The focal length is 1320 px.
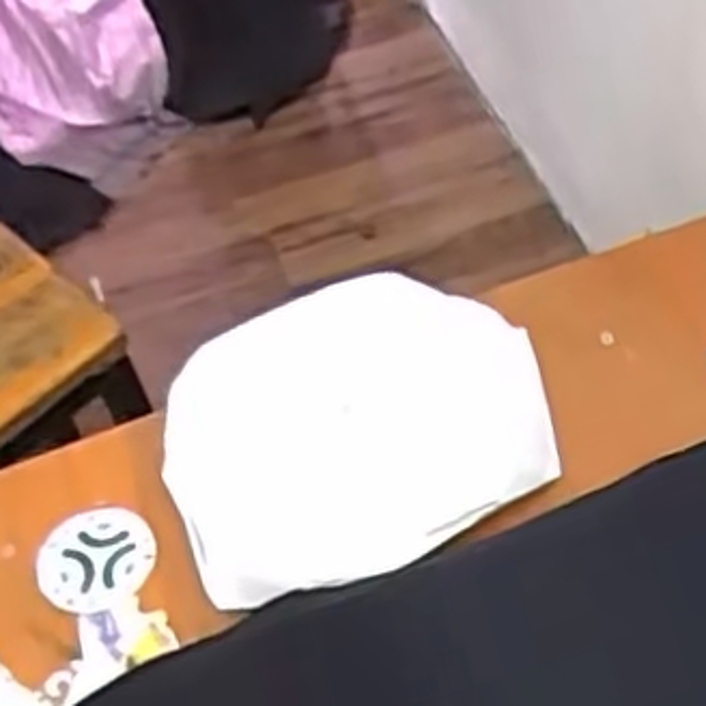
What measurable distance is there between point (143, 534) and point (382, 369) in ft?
0.498

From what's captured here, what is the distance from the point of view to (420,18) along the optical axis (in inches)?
85.82

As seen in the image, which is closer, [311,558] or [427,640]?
[427,640]

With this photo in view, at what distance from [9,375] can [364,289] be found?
1.605 ft

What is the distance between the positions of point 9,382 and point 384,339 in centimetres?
50.1

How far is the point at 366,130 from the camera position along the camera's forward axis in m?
2.081

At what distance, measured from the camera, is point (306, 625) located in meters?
0.547

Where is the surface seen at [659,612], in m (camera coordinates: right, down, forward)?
(0.122, 0.103, 0.513)

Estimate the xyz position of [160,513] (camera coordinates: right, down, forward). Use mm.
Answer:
(-100, 85, 707)

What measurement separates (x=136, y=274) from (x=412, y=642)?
140.9cm

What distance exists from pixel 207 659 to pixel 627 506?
18.7 centimetres

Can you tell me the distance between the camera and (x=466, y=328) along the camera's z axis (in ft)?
2.280

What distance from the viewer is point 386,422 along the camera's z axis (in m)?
0.709

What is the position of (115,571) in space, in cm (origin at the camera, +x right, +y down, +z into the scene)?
(-12.1, 11.3, 69.4)

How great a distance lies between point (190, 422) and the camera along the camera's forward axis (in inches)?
27.53

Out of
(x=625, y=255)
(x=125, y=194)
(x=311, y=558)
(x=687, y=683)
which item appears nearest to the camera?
(x=687, y=683)

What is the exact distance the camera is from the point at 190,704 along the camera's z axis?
0.534 meters

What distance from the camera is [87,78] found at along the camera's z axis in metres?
2.019

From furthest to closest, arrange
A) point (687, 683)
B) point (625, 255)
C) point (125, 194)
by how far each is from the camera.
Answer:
point (125, 194), point (625, 255), point (687, 683)

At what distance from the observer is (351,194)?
6.446ft

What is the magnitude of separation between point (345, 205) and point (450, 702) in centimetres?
148.2

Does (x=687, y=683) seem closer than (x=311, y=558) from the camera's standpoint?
Yes

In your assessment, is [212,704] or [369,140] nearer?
[212,704]
